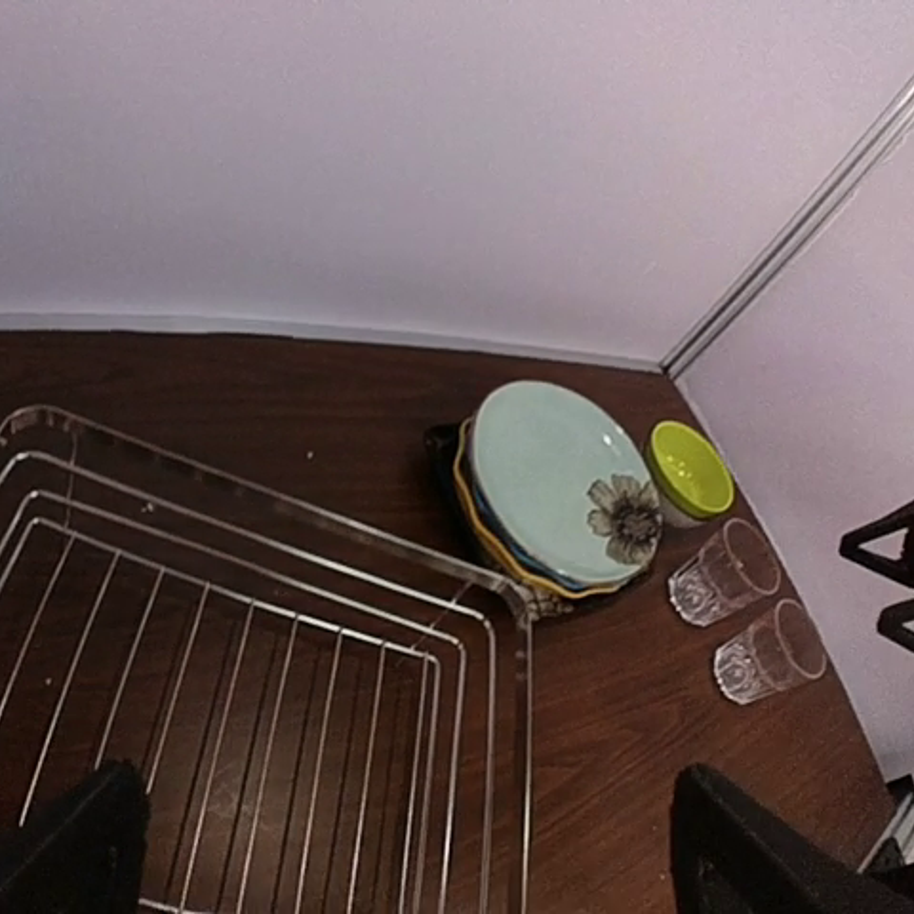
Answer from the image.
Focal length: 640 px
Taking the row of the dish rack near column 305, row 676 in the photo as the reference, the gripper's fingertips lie below it.
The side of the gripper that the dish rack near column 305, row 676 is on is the left.
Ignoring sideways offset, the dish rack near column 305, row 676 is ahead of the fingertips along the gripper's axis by 24.5 centimeters.
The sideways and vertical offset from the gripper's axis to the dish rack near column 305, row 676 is 6.6 centimeters left and 19.4 centimeters down.
